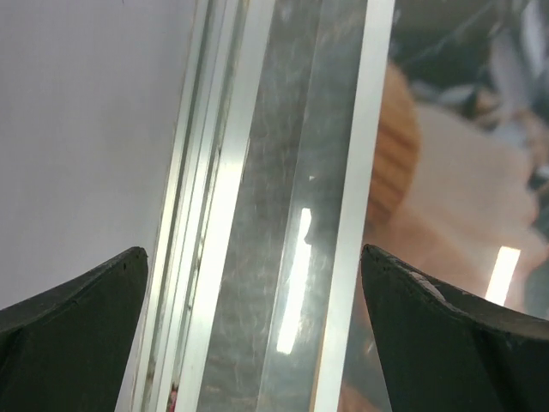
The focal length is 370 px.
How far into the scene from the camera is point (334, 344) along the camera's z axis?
26.4 cm

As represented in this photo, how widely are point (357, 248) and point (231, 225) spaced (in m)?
0.093

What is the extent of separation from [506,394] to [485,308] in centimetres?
2.5

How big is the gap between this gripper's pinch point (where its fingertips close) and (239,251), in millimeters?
128

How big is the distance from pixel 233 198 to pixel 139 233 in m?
0.097

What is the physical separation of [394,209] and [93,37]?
21.1cm

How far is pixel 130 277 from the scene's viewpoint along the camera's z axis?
12.5cm

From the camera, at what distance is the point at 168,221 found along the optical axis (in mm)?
337

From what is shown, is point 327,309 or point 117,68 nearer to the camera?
point 117,68

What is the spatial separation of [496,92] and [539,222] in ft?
0.269

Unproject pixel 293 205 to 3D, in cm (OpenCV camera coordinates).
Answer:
(1.3, 0.0, 26.2)

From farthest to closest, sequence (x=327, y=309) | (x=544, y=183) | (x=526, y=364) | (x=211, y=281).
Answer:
(x=211, y=281)
(x=327, y=309)
(x=544, y=183)
(x=526, y=364)

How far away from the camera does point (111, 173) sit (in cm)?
25.8

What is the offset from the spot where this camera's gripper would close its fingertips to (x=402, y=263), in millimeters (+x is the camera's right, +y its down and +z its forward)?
(50, -1, -28)

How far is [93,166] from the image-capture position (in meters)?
0.238

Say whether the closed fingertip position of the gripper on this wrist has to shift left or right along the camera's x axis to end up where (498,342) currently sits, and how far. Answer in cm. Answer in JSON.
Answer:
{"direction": "right", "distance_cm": 4.8}

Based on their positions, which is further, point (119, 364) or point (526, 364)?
point (119, 364)

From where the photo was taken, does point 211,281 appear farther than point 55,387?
Yes

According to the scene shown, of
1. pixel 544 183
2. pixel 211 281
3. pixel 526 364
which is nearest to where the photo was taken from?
pixel 526 364

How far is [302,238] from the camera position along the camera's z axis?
0.263 m

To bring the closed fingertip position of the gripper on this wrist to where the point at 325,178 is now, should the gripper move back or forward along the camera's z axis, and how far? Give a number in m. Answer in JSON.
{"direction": "forward", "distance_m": 0.106}

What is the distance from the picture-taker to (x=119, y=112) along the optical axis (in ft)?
0.824

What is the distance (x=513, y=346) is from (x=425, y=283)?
40 mm

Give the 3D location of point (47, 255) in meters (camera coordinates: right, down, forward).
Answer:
(-0.137, 0.030, 0.217)

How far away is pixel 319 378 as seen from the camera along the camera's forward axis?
10.61 inches

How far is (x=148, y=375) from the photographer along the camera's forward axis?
0.356m

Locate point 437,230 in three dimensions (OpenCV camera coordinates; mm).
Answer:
(104, 16, 241)
